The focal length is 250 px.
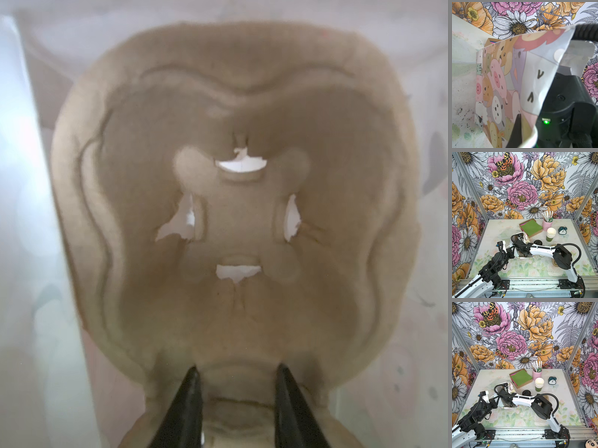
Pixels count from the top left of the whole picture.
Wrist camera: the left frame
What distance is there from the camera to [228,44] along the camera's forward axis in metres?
0.072

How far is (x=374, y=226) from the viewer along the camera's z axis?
0.081 meters

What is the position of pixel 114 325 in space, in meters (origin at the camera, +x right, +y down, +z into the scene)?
(-0.039, 0.034, 0.092)

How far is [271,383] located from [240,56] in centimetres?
10.3

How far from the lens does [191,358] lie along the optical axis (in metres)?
0.097

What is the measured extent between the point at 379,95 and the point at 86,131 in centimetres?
8.4

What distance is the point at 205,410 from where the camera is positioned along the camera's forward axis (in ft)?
0.226

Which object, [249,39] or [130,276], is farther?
[130,276]

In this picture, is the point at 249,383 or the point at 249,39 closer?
the point at 249,39

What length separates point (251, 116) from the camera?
3.36 inches

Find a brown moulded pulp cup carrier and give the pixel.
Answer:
(237, 310)

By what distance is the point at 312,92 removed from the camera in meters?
0.077

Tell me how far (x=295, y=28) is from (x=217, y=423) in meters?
0.121

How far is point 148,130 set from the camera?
86mm

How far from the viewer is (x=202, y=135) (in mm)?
94

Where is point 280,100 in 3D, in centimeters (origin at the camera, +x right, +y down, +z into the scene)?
(1.8, -3.6, 8.0)
